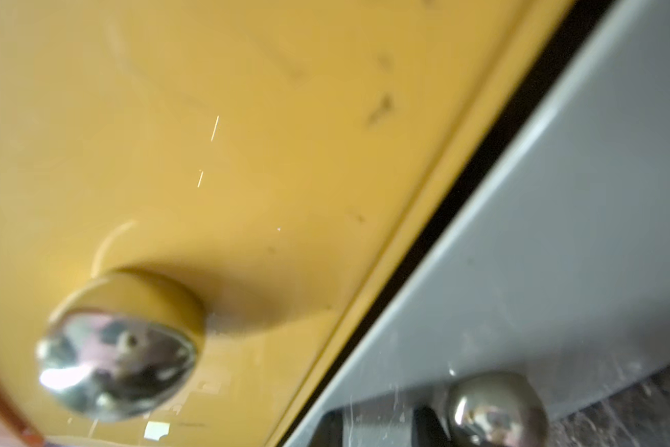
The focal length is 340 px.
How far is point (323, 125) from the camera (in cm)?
4.1
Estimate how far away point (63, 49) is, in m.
0.036
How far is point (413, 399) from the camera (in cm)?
8.7
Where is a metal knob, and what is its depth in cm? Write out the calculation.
Position in the image: (494, 409)
Edge pixels: (447, 426), (548, 426)
Size in the image = 548 - 447 = 101 px
Real size ~ 2.1 cm
Distance from the camera = focal length * real size / size in the image = 340 * 2.1 / 101 = 7.1 cm
